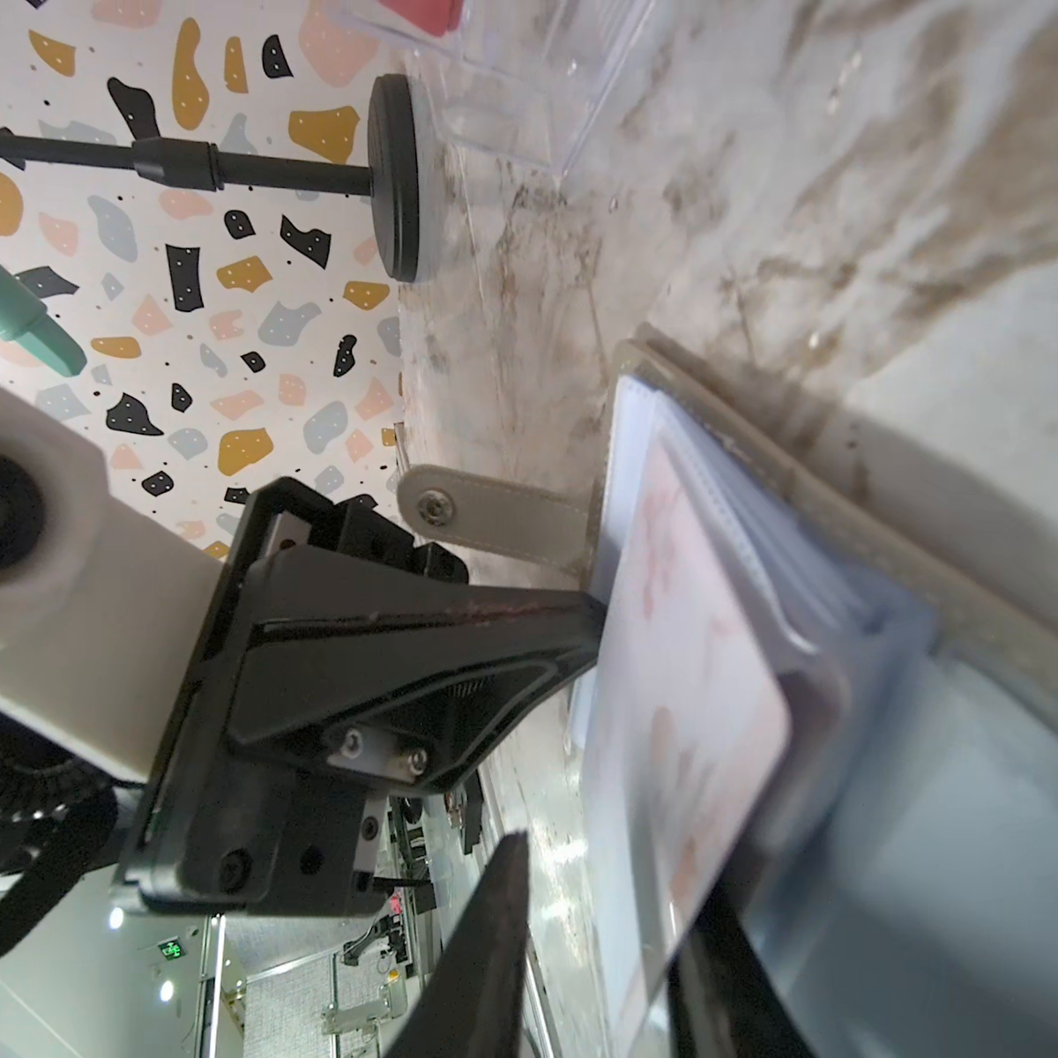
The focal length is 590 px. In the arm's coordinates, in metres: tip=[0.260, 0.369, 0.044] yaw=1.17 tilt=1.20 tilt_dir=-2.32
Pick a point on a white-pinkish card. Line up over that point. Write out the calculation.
White-pinkish card: pixel (665, 755)
Where the gripper would land: (625, 856)
Offset right in the image ≈ 0.007 m
Offset up in the image ≈ 0.020 m
Image right, in the arm's axes = (cos(yaw), sin(yaw)) = (cos(1.17), sin(1.17)) = (0.390, 0.921)
Image up, in the arm's axes = (-sin(yaw), cos(yaw)) = (-0.921, 0.390)
Move = offset right × image right + offset up × image up = 0.007 × (0.390, 0.921) + 0.020 × (-0.921, 0.390) = (-0.016, 0.014) m
New position = tip + move = (0.260, 0.369) + (-0.016, 0.014) = (0.244, 0.383) m
Distance to move = √((-0.016)² + 0.014²) = 0.021 m
Lined up before the move (within 0.02 m)? 0.021 ≥ 0.02, so no
